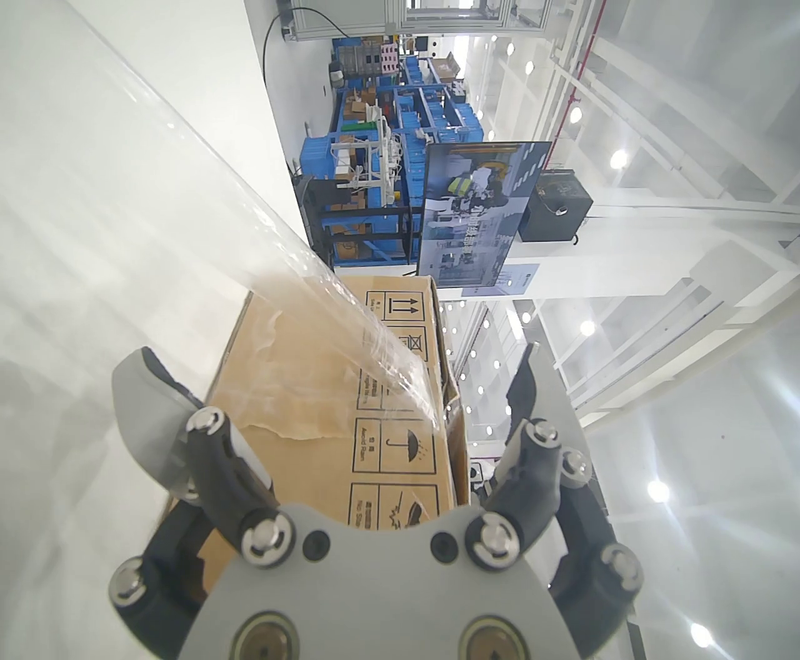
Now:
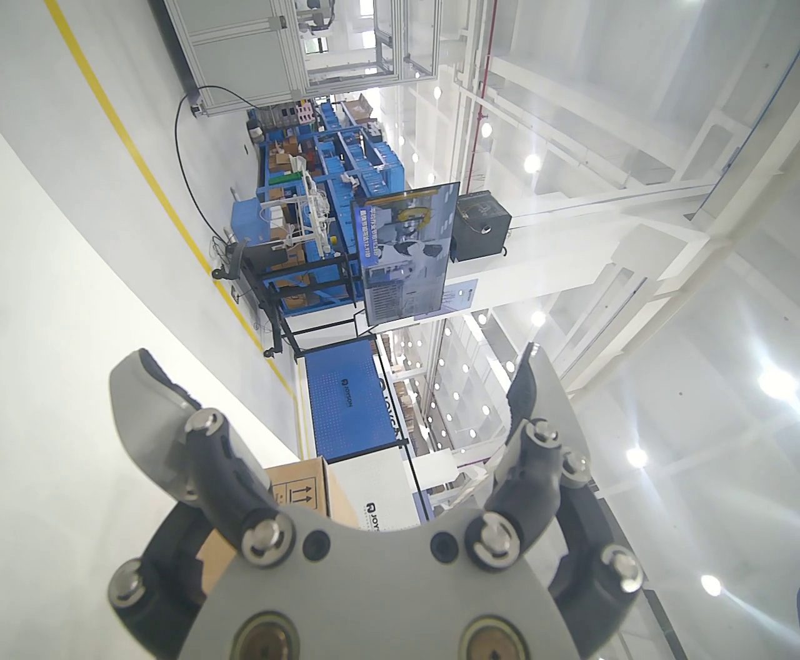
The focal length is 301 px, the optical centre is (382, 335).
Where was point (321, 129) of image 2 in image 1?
[402, 83]
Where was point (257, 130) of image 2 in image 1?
[338, 73]
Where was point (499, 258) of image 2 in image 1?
[568, 246]
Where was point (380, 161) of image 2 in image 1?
[459, 122]
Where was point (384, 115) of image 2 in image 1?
[468, 83]
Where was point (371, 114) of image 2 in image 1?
[458, 74]
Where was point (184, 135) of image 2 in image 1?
[271, 57]
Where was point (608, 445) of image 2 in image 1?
[631, 471]
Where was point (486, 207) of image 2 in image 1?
[566, 187]
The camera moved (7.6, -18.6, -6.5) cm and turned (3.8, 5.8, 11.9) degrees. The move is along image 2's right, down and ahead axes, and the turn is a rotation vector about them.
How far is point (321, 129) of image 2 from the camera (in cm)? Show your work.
Same point in image 1: (402, 83)
Lens distortion: too large to triangulate
Estimated depth ≈ 476.1 cm
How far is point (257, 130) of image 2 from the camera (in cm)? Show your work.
Same point in image 1: (338, 73)
Lens distortion: too large to triangulate
Estimated depth ≈ 407.6 cm
